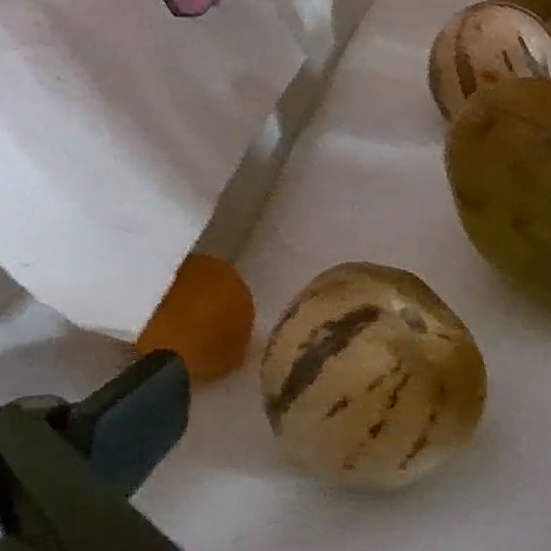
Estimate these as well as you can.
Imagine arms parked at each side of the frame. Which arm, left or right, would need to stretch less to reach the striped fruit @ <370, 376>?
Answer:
Right
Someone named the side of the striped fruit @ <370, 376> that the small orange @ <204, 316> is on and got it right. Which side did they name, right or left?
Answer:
Left
